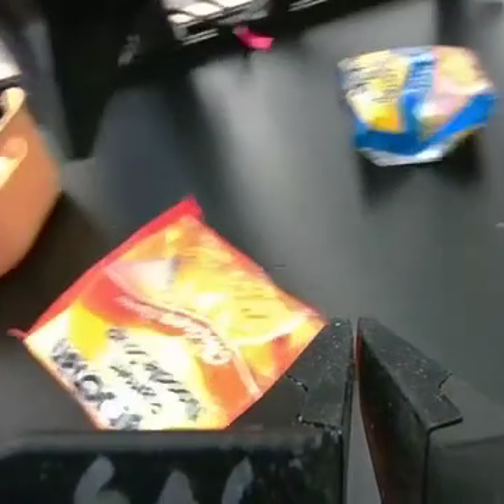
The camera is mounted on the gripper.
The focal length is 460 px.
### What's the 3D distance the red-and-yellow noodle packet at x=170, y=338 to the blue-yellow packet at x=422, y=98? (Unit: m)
0.230 metres.

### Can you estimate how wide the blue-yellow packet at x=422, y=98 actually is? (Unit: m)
0.093 metres.

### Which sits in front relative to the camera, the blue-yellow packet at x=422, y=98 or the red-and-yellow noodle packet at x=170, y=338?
The red-and-yellow noodle packet.

